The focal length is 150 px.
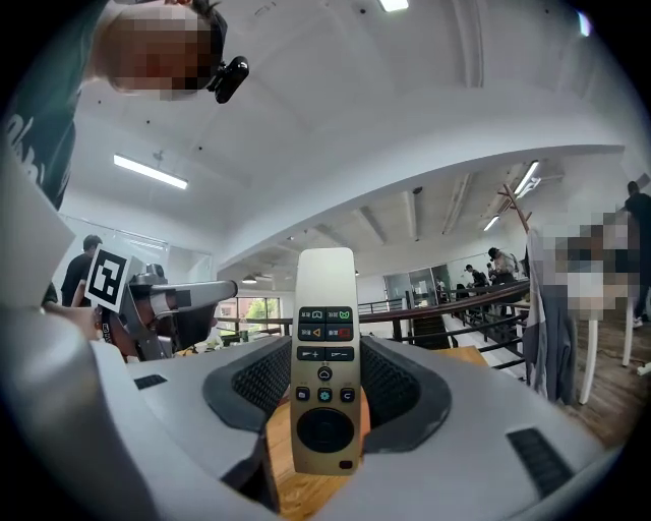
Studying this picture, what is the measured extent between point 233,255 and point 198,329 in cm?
310.2

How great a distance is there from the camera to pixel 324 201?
1.75 m

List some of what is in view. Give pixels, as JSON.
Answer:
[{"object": "remote control", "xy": [327, 357]}]

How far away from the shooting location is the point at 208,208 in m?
3.06

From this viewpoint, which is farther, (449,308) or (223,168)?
(223,168)

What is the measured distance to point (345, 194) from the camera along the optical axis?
63.41 inches

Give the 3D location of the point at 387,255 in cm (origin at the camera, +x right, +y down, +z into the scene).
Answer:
(255.5, -25.3, 633.3)

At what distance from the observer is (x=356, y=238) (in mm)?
5678

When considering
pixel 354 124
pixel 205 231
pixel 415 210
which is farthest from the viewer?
pixel 415 210

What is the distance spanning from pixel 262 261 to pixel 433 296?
7450 mm

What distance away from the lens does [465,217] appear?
401.5 centimetres

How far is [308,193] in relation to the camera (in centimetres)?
193.0

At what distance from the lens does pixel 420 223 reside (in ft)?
15.54

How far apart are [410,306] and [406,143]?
5552 mm

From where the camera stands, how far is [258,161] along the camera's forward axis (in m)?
2.41

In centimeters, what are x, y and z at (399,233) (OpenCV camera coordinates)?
(278.2, -109.6, 558.6)

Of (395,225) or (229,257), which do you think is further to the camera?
(395,225)

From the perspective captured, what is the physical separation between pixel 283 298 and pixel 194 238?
16.183 feet
